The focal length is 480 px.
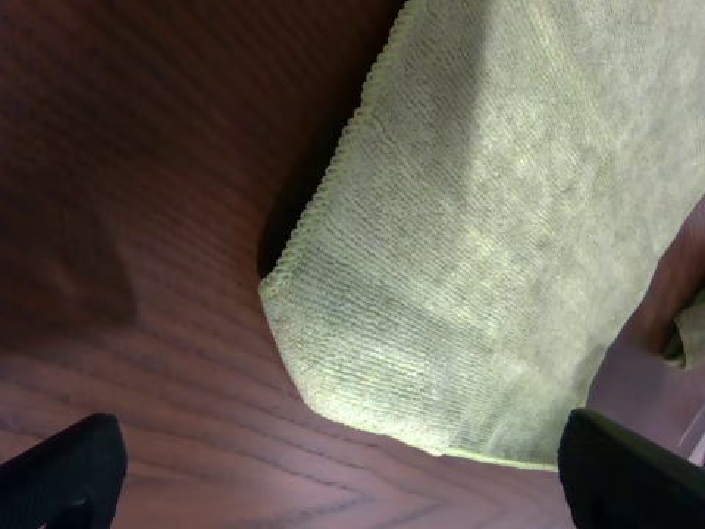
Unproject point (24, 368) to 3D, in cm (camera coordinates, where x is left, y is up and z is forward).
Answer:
(7.3, -2.3, 10.2)

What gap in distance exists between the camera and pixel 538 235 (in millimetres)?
220

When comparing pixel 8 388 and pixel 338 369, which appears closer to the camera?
pixel 8 388

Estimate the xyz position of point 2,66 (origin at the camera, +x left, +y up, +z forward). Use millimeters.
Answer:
(62, 35, 81)

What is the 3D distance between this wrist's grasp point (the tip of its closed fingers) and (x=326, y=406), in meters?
0.06

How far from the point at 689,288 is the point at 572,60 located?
0.37 meters

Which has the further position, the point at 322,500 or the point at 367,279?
the point at 322,500

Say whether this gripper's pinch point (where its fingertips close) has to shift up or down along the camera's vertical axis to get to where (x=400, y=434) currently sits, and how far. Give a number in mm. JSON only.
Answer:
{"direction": "down", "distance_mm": 32}

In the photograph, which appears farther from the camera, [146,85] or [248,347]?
[248,347]

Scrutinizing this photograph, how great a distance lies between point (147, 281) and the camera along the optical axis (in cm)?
11.4

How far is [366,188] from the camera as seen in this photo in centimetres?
13.4

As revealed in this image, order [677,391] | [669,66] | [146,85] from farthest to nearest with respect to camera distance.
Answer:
[677,391]
[669,66]
[146,85]

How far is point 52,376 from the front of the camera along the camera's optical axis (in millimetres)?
107

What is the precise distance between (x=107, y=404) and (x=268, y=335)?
4.7cm

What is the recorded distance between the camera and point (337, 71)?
0.411ft

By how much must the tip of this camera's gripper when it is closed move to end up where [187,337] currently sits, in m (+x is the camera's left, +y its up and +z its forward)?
(0.040, 0.014, 0.031)

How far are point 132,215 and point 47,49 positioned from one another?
3.6 cm

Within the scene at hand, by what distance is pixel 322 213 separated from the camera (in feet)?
0.40

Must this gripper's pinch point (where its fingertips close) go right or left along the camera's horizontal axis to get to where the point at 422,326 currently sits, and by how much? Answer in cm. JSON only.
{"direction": "right", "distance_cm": 3.0}

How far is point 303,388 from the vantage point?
5.80 inches

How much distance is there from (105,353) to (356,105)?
92 mm

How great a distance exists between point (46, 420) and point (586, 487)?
117 millimetres

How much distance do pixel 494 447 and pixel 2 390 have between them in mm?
244

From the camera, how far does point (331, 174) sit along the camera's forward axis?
0.12 meters

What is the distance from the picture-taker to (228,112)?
0.362 ft

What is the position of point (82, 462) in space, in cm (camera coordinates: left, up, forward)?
(4.9, -3.6, 8.4)

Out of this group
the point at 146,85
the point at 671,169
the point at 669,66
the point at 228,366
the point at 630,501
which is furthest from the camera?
the point at 671,169
